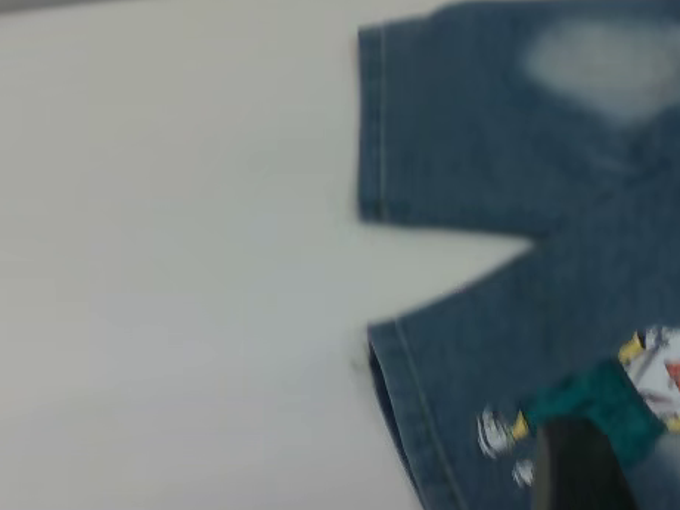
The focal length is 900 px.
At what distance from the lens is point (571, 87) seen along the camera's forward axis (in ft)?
2.031

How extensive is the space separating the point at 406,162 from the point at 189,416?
0.216 m

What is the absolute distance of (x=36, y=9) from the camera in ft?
2.609

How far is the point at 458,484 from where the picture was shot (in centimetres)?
45.6

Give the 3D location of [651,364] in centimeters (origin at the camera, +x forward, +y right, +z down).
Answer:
(48.5, 16.9, 6.0)

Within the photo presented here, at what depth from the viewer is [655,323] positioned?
1.623 ft

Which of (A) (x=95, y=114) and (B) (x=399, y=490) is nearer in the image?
(B) (x=399, y=490)

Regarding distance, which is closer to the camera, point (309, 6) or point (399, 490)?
point (399, 490)

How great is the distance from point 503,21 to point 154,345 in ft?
1.139

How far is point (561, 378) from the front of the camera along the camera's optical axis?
1.583 feet

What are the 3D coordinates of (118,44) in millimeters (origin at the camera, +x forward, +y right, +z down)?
(694, -165, -157)

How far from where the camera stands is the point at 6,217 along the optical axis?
59.4 cm

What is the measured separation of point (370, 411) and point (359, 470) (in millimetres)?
34

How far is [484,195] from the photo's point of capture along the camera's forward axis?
564mm

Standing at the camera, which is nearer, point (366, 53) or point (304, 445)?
point (304, 445)

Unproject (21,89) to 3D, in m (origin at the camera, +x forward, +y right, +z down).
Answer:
(0.669, -0.228, -0.119)

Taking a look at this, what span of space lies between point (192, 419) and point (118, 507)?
5.9cm

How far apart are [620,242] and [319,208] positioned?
0.188 meters

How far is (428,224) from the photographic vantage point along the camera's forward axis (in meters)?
0.560

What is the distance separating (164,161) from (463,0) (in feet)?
0.867

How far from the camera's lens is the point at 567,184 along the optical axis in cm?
56.2
